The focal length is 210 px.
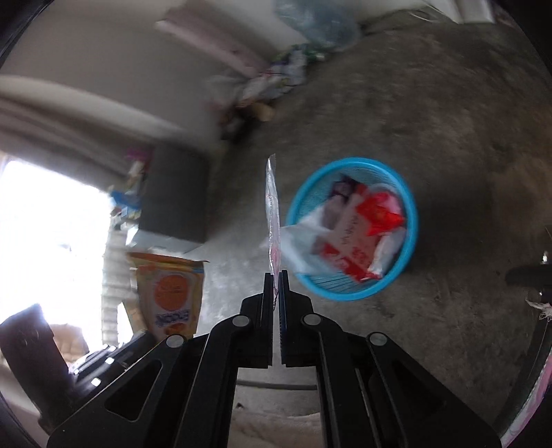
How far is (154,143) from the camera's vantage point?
1141mm

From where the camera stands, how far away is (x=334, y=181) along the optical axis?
15.64 inches

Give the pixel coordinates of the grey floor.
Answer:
[448,120]

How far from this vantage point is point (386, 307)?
1.454 feet

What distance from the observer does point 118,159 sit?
1.106 metres

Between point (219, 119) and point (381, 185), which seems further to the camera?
point (219, 119)

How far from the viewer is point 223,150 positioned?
125.0 cm

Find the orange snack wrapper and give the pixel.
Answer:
(172, 292)

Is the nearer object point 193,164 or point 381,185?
point 381,185

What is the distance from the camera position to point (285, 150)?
829 mm

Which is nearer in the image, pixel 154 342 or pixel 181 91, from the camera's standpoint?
pixel 154 342

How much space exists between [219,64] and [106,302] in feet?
8.600

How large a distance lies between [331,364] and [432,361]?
1.685ft

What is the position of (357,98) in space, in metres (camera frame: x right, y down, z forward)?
(0.294, -0.457, 0.610)

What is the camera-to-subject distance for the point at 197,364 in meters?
0.063

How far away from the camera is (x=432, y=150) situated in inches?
16.21

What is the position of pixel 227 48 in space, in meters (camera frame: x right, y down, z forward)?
(-0.256, -0.992, 0.841)

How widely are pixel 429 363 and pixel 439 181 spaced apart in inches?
17.21

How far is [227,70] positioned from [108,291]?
97.48 inches

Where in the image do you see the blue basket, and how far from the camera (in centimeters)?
[411,207], 26.9 centimeters

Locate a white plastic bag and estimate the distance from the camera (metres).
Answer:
[303,237], 0.375 metres

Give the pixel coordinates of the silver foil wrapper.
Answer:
(272,213)
